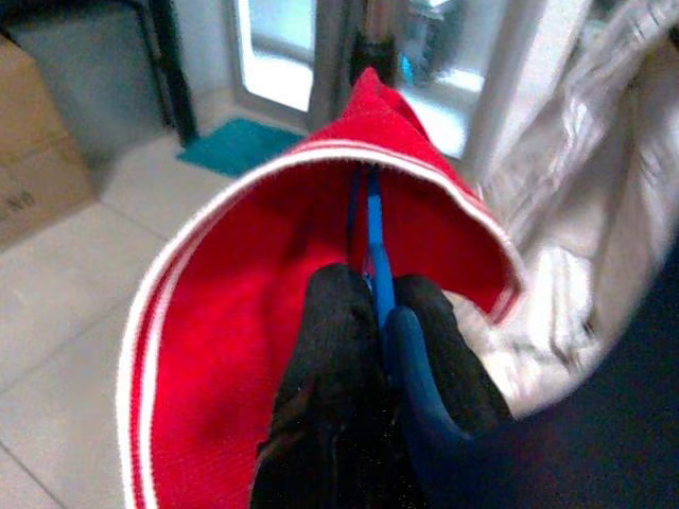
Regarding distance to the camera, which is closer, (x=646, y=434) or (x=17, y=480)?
(x=646, y=434)

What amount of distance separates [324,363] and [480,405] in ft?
0.079

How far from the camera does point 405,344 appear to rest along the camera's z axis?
0.216 feet

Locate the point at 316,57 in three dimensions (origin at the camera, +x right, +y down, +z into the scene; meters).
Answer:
(-0.066, -0.491, 1.111)

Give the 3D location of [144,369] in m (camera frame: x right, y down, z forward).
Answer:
(-0.045, 0.028, 0.097)

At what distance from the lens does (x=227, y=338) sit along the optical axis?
11.4 cm

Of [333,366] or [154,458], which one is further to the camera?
[154,458]

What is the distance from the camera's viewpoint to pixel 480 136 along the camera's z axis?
3.948 ft

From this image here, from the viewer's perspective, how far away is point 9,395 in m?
0.840

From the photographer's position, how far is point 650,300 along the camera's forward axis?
52 mm

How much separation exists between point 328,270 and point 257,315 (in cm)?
4.4

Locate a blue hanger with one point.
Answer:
(377,269)

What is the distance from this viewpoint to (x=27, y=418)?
2.664 ft

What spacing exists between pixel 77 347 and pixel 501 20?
122.0 cm

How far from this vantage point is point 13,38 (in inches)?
39.84

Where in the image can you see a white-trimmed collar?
(191, 277)

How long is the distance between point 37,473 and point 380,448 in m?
0.955

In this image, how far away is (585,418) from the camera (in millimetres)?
53

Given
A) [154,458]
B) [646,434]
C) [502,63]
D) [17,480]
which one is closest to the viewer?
[646,434]
